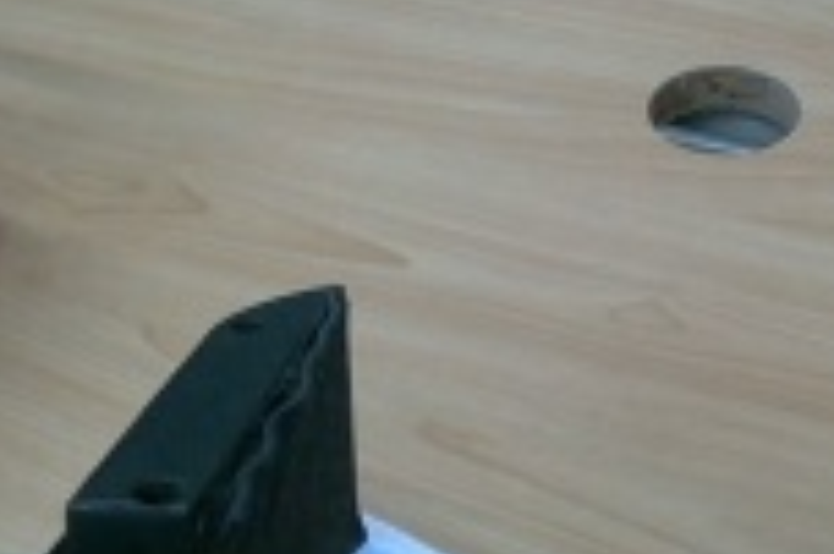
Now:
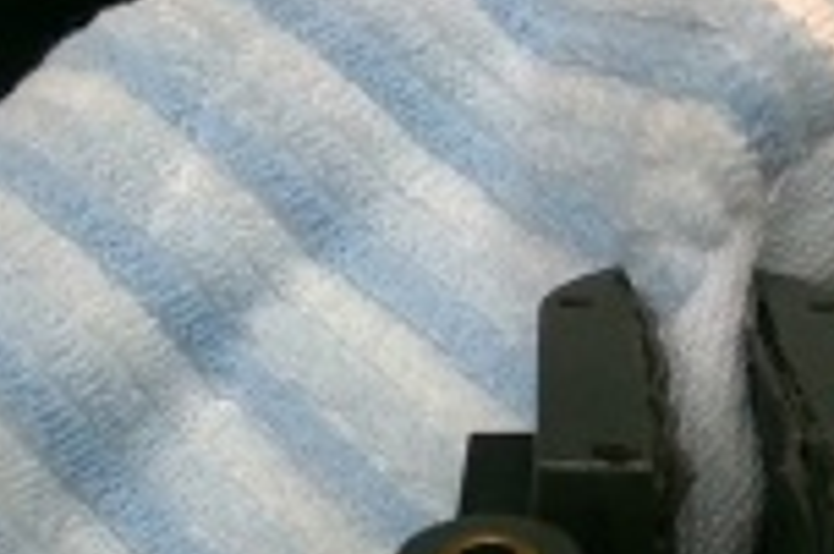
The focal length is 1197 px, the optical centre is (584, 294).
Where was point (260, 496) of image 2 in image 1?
out of view
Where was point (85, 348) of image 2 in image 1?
out of view
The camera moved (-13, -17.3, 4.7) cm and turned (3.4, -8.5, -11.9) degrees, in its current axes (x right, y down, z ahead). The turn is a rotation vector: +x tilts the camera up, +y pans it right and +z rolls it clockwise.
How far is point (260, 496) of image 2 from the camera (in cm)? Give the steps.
Same point in image 1: out of view, so can't triangulate
Depth ≈ 10.8 cm
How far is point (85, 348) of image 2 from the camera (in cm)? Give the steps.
Same point in image 1: out of view, so can't triangulate
Depth ≈ 11.0 cm
